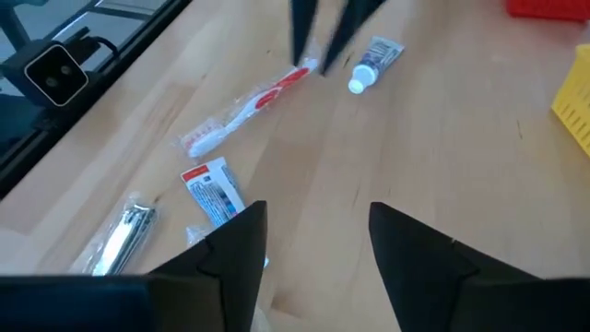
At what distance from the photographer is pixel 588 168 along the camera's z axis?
0.24 meters

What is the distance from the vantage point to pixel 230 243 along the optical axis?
71 millimetres

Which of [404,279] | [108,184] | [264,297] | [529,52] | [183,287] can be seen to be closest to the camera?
[183,287]

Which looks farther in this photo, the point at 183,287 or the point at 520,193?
the point at 520,193

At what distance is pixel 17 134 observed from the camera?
27.4cm

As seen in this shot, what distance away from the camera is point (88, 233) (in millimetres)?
216

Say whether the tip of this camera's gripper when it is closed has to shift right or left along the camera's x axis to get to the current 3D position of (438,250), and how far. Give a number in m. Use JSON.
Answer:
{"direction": "right", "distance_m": 0.023}

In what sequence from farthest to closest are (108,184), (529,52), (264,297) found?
1. (529,52)
2. (108,184)
3. (264,297)

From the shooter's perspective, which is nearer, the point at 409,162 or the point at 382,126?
the point at 409,162

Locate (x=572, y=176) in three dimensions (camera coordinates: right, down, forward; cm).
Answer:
(21.9, 0.9, 23.2)

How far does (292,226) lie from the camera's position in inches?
8.49

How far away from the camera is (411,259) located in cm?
7.7

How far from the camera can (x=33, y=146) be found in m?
0.26

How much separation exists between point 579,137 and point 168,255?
1.098 feet

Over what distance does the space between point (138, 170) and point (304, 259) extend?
6.12 inches

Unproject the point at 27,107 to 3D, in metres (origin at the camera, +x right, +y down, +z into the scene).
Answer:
(-0.263, -0.057, 0.292)

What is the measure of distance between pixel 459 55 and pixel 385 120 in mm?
132

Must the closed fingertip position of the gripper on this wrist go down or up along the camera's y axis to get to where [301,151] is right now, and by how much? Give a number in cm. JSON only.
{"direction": "up", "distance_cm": 3.0}

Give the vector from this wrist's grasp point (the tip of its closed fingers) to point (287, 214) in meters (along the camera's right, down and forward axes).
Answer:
(-0.015, 0.018, 0.112)

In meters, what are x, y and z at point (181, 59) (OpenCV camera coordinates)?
(-0.125, -0.118, 0.331)

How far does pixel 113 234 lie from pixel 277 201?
120mm

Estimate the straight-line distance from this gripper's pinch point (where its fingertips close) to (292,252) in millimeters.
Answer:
105

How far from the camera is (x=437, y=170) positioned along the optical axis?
23.9cm

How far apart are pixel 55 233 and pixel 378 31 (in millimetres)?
369

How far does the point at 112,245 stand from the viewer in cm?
20.8

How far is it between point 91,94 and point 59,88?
0.096ft

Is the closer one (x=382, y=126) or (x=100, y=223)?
(x=100, y=223)
